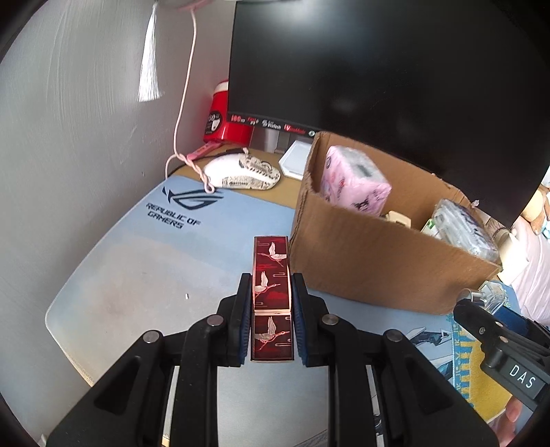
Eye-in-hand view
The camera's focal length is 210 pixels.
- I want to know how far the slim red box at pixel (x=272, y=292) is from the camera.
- about 10.6 centimeters
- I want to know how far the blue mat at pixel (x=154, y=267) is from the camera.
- about 19.1 centimeters
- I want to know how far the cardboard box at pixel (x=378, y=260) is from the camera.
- about 14.6 centimeters
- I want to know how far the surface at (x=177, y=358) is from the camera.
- about 6.2 centimeters
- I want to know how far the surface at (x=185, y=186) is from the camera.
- about 29.5 centimeters
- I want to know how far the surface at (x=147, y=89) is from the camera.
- about 20.0 centimeters
